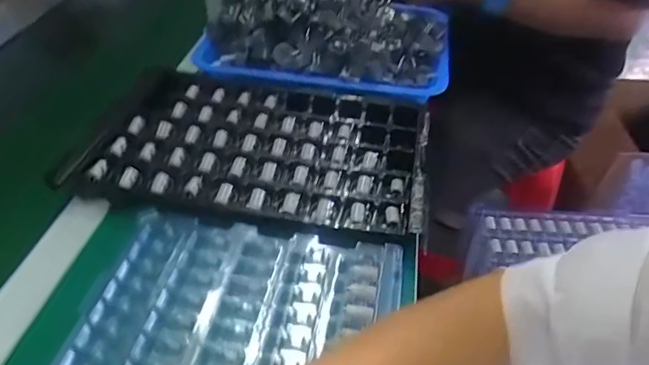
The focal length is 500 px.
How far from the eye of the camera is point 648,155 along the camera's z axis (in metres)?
1.00

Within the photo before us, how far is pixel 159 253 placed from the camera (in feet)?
1.37

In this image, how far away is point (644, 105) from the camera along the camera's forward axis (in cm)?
121.8

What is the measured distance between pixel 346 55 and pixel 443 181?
50.4cm

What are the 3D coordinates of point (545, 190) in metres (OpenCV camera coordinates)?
(0.495, 0.017, 1.113)

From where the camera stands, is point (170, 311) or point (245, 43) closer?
point (170, 311)

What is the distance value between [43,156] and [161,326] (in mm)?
731

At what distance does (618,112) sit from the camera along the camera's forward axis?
1197 millimetres

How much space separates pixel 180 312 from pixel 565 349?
0.27 m

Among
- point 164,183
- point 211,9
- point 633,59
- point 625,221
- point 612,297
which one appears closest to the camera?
point 612,297

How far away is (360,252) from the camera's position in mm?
416

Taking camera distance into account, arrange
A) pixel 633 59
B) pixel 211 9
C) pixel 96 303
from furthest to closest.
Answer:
pixel 633 59, pixel 211 9, pixel 96 303

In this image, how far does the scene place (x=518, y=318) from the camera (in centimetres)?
28.0

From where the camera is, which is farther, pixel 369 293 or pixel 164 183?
pixel 164 183

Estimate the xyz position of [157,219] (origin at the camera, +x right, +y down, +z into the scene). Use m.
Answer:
(-0.149, 0.033, 0.442)

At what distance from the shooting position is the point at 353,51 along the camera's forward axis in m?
0.60

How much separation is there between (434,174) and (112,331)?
30.24 inches

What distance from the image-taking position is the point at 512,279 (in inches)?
11.82

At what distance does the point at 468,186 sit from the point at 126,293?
0.82 meters

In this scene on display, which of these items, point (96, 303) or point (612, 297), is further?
point (96, 303)

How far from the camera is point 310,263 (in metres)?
0.41

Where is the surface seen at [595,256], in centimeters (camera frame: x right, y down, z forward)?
(15.5, 4.2, 28.4)

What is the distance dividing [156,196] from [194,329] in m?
0.15
